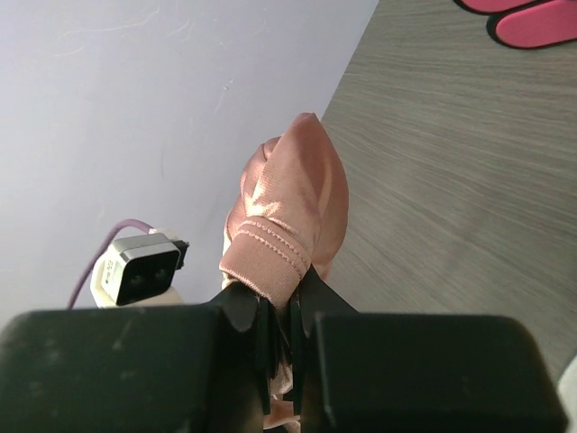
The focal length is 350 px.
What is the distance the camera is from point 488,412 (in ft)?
0.10

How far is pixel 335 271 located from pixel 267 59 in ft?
1.16

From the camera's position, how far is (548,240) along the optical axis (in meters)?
0.28

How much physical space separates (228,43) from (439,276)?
0.45 m

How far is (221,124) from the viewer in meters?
0.58

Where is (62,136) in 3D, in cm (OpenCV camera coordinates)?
(-33.4, -11.7, 51.3)

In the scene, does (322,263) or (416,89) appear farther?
(416,89)

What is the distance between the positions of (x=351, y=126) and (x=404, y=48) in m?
0.13

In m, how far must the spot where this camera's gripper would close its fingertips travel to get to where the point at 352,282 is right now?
0.32

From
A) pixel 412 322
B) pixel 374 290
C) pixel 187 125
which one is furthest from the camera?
pixel 187 125

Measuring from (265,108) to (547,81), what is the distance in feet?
1.31

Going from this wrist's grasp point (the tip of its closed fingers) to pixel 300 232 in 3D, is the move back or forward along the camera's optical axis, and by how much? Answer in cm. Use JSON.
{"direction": "back", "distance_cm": 5.4}

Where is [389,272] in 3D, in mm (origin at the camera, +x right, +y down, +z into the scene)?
(114, 65, 403)

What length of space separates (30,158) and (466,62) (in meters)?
0.59

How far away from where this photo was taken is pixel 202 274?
693 mm

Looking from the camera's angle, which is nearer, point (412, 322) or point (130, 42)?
point (412, 322)

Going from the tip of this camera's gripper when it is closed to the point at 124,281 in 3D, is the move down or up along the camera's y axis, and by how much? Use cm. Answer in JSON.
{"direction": "down", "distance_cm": 2.4}

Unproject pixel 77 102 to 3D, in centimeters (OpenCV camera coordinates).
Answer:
(-30.5, -16.4, 50.3)

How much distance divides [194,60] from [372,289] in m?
0.42

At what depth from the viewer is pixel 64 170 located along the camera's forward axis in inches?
20.97

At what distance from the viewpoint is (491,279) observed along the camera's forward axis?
0.30 metres

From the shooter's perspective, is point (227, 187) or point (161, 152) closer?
point (161, 152)

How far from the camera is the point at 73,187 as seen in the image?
1.795ft

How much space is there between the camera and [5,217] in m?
0.53

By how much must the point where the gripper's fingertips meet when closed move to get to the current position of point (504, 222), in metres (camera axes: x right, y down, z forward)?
(0.192, -0.012, 0.160)

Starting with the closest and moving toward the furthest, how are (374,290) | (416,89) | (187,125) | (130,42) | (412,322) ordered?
(412,322)
(374,290)
(416,89)
(130,42)
(187,125)

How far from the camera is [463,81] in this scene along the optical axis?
15.30 inches
